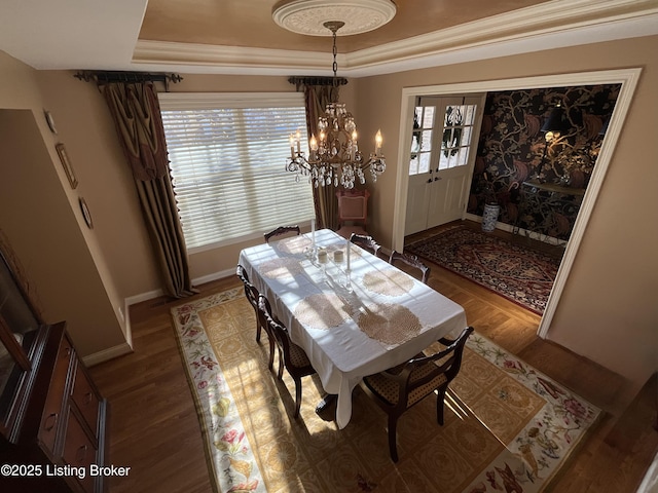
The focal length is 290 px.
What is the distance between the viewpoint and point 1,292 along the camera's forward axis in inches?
60.4

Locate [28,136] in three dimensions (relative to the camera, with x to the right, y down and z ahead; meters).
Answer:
(-1.90, -0.70, 1.87)

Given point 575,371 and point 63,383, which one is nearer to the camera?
point 63,383

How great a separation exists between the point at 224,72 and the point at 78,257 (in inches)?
78.1

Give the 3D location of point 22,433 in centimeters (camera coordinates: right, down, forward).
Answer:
(-123, 75, 118)

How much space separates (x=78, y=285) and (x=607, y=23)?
3718 millimetres

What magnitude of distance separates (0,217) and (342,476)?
274 cm

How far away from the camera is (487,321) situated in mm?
2875

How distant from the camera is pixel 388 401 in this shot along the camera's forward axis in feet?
5.56

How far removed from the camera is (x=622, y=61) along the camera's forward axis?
6.03ft

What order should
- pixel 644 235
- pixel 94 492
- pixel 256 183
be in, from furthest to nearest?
1. pixel 256 183
2. pixel 644 235
3. pixel 94 492

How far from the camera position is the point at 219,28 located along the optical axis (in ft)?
6.19

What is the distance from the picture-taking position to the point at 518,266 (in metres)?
3.81

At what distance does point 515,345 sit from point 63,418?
10.4 ft

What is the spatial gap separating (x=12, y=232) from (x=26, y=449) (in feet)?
5.08

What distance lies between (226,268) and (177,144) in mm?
1544

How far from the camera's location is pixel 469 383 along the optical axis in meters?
2.25

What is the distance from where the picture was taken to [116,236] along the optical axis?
301cm

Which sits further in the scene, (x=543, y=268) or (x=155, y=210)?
(x=543, y=268)

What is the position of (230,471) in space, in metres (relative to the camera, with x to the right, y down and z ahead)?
(-0.58, 1.33, 1.74)

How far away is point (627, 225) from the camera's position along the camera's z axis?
202cm

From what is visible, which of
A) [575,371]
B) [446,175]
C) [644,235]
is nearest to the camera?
[644,235]
